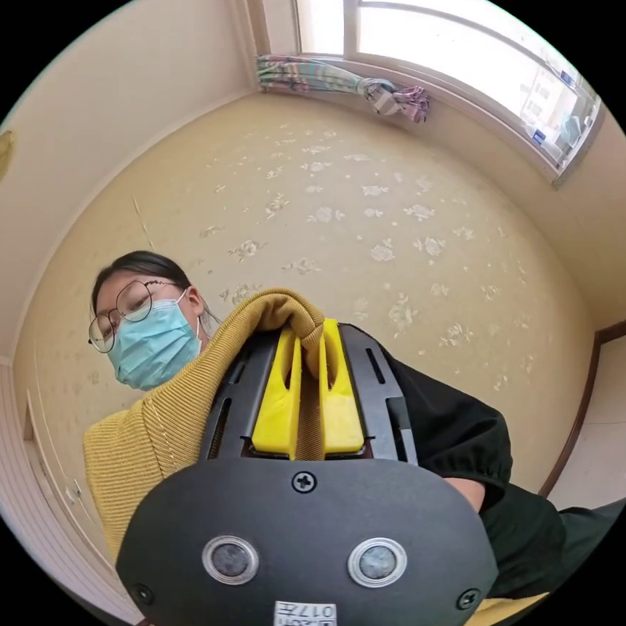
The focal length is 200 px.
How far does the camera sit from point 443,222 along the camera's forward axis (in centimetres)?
61.5

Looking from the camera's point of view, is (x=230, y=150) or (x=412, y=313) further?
(x=230, y=150)

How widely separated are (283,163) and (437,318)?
85.3 cm

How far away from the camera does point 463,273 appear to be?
54.9 centimetres

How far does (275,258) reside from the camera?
581mm

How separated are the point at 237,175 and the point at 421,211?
2.507 feet

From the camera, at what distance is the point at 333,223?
613mm

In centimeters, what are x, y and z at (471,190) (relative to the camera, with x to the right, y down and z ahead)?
(74.1, -58.7, 69.1)

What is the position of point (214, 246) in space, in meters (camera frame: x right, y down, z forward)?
(-0.325, -0.222, 0.618)

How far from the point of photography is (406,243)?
0.581 meters

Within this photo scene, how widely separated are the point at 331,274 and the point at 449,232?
1.558ft

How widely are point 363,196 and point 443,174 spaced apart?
506 millimetres

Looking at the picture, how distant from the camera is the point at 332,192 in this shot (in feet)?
2.183

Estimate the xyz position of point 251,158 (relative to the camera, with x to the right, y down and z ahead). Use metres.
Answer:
(-0.293, -0.740, 0.794)

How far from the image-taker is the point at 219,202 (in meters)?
0.695

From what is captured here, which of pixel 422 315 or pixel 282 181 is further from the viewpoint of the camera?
pixel 282 181

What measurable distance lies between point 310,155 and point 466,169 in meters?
0.836

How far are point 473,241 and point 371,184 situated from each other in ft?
1.443

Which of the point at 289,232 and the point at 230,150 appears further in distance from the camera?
the point at 230,150

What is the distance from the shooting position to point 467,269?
554 mm

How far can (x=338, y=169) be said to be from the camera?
2.349ft
